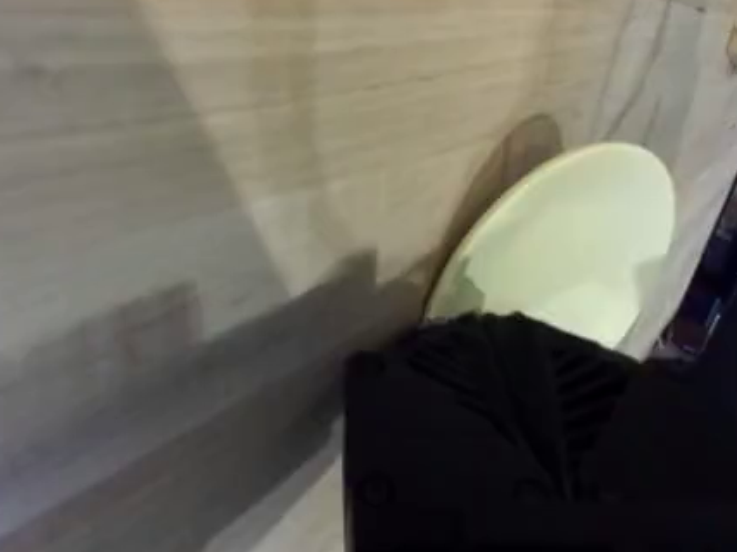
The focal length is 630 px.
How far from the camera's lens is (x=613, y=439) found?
5.61 inches

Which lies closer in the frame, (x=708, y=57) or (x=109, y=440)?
(x=109, y=440)

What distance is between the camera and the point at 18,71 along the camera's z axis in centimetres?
7.1

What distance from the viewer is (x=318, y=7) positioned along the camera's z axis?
0.11 metres

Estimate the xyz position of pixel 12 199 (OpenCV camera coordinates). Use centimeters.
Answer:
(-4.5, -1.0, 7.6)

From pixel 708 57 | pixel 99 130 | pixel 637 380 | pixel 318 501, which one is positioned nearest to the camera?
pixel 99 130

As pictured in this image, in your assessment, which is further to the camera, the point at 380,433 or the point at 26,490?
the point at 380,433

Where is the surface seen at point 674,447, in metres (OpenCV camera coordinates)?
(0.066, 0.037, 0.140)

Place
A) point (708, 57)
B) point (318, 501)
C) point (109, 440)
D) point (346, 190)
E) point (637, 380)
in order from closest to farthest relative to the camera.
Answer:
point (109, 440), point (346, 190), point (637, 380), point (318, 501), point (708, 57)

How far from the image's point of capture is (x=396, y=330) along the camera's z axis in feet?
0.63

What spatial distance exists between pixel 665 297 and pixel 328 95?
0.81 metres

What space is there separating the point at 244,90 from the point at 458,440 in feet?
0.28

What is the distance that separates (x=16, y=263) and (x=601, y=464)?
118mm

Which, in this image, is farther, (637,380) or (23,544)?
(637,380)

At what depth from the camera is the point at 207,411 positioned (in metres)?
0.13

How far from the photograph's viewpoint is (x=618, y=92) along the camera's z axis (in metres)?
0.28

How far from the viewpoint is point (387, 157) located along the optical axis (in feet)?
0.48

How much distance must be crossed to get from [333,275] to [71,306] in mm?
67

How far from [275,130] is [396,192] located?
50 mm

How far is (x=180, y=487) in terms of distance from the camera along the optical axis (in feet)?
0.42

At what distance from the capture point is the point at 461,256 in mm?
193

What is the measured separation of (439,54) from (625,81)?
17.3cm

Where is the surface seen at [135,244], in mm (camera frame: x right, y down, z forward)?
(-36, -5, 95)
